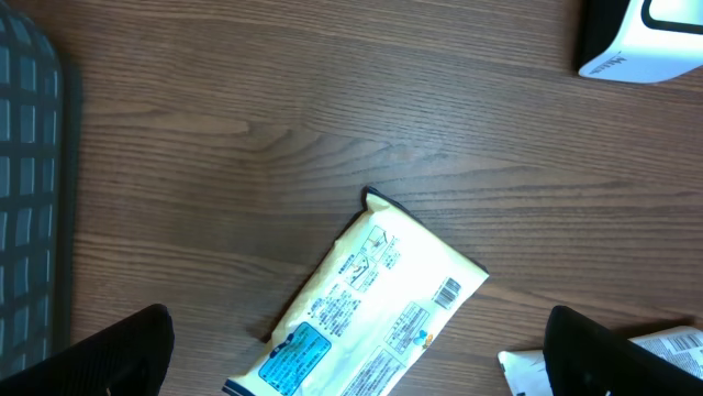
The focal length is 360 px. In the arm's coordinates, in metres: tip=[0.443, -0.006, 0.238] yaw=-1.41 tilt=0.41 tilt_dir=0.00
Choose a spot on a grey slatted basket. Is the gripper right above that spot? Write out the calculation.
Grey slatted basket: pixel (40, 116)
Going straight down, the gripper lands at: (333, 220)
Offset right in the picture ≈ -0.216 m
Offset up in the picture ≈ 0.083 m
Picture right, in the arm's axes = (cos(yaw), sin(yaw)) = (cos(-1.41), sin(-1.41)) = (0.160, -0.987)
Picture up, in the arm's axes = (-sin(yaw), cos(yaw)) = (0.987, 0.160)
Move = offset right * picture right + offset up * picture up = -0.216 * (0.160, -0.987) + 0.083 * (0.987, 0.160) = (0.047, 0.226) m
Goal = tip + move = (0.443, -0.006) + (0.047, 0.226) = (0.490, 0.220) m
Length of the move = sqrt(0.047^2 + 0.226^2) = 0.231 m
Lined up (within 0.02 m)? 0.231 >= 0.02, so no
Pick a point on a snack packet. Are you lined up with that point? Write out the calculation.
Snack packet: pixel (389, 286)
Going straight down, the gripper lands at: (333, 220)
Offset right in the picture ≈ 0.050 m
Offset up in the picture ≈ -0.056 m
Picture right, in the arm's axes = (cos(yaw), sin(yaw)) = (cos(-1.41), sin(-1.41)) = (0.160, -0.987)
Picture up, in the arm's axes = (-sin(yaw), cos(yaw)) = (0.987, 0.160)
Move = offset right * picture right + offset up * picture up = 0.050 * (0.160, -0.987) + (-0.056) * (0.987, 0.160) = (-0.047, -0.058) m
Goal = tip + move = (0.443, -0.006) + (-0.047, -0.058) = (0.396, -0.064) m
Length of the move = sqrt((-0.047)^2 + (-0.058)^2) = 0.075 m
Lined up (within 0.02 m)? 0.075 >= 0.02, so no
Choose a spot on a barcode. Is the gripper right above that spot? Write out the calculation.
Barcode: pixel (447, 295)
Going straight down, the gripper lands at: (333, 220)
Offset right in the picture ≈ 0.098 m
Offset up in the picture ≈ -0.060 m
Picture right, in the arm's axes = (cos(yaw), sin(yaw)) = (cos(-1.41), sin(-1.41)) = (0.160, -0.987)
Picture up, in the arm's axes = (-sin(yaw), cos(yaw)) = (0.987, 0.160)
Move = offset right * picture right + offset up * picture up = 0.098 * (0.160, -0.987) + (-0.060) * (0.987, 0.160) = (-0.044, -0.106) m
Goal = tip + move = (0.443, -0.006) + (-0.044, -0.106) = (0.399, -0.112) m
Length of the move = sqrt((-0.044)^2 + (-0.106)^2) = 0.115 m
Lined up (within 0.02 m)? 0.115 >= 0.02, so no
